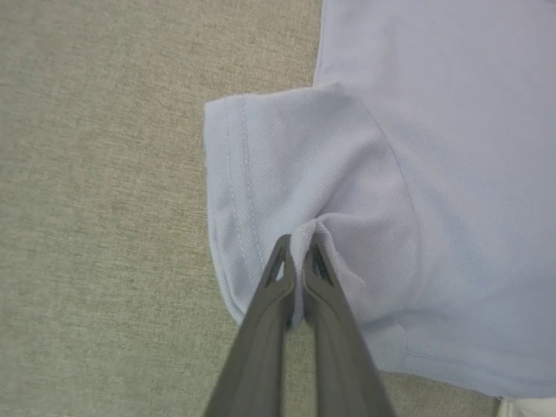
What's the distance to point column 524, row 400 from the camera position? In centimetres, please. 13.1
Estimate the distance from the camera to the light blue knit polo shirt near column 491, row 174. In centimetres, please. 14.6
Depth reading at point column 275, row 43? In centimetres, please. 15.8
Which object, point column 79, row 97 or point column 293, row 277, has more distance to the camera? point column 79, row 97
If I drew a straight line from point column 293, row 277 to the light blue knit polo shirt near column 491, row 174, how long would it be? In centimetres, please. 13.8
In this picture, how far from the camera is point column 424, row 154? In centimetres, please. 14.4
